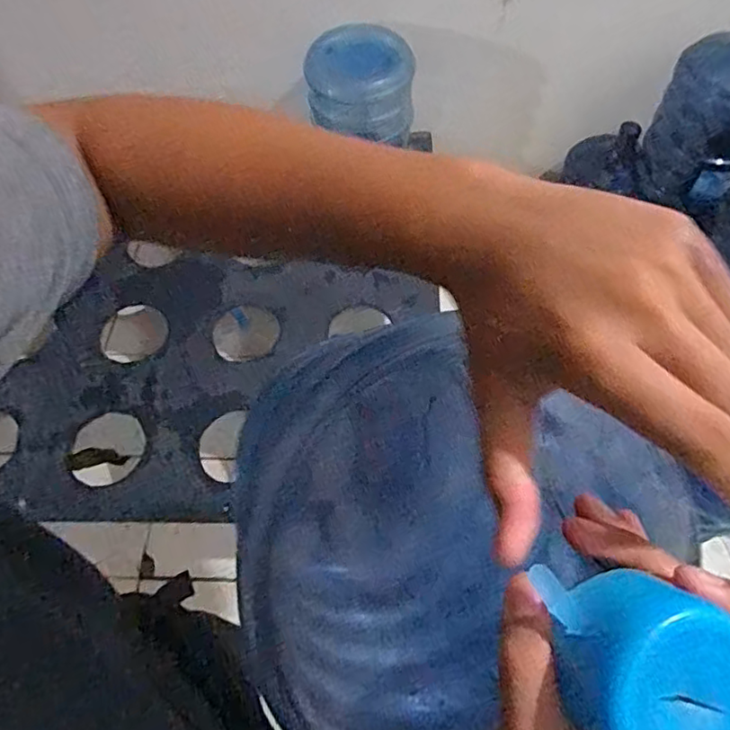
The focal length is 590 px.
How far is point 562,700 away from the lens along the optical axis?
209 mm

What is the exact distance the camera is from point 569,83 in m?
1.565

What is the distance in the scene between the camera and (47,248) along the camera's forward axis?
274mm

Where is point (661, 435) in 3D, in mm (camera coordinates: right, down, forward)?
(95, 20, 190)

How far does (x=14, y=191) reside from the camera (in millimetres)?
268

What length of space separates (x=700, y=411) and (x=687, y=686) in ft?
0.282

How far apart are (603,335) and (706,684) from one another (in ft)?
0.368

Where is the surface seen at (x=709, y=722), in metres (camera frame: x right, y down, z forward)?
(0.106, 0.106, 0.195)

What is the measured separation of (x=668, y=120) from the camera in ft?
4.414

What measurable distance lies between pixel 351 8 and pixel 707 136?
0.879 m

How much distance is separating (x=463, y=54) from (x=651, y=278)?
150.3cm

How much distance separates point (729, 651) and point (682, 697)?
2.1 centimetres

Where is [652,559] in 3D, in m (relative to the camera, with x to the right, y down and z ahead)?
(0.110, 0.070, 0.233)

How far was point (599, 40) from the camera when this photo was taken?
1.441 m

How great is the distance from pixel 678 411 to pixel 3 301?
11.01 inches

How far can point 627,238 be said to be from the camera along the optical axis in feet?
0.663

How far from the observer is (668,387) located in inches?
7.24

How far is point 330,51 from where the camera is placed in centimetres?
128.3
